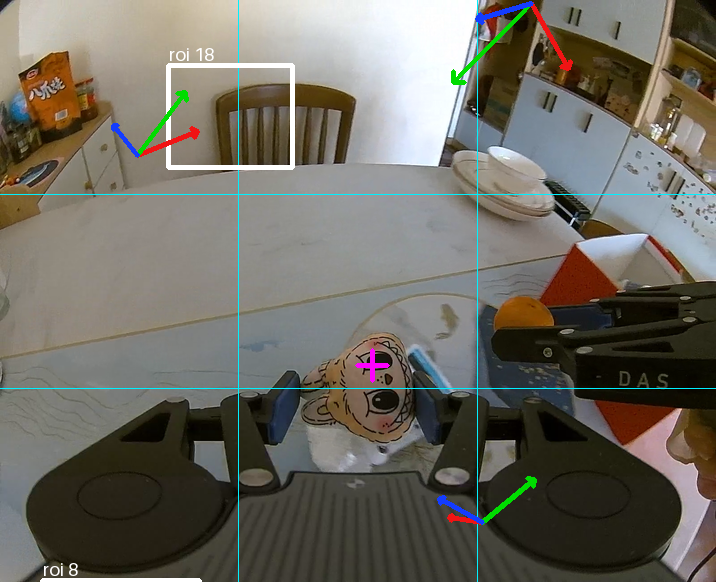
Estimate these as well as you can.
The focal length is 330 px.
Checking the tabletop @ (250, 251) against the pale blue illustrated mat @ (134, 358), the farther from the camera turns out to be the tabletop.
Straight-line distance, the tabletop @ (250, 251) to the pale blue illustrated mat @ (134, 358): 0.18 m.
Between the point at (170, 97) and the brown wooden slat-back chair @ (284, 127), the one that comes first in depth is the point at (170, 97).
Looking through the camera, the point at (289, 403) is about 0.12 m away.
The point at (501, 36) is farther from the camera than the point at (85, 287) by 1.71 m.
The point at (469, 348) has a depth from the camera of 0.32 m.
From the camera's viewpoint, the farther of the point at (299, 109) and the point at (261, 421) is the point at (299, 109).
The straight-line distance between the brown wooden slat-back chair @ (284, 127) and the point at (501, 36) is 2.44 m.
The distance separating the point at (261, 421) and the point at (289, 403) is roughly 0.03 m.
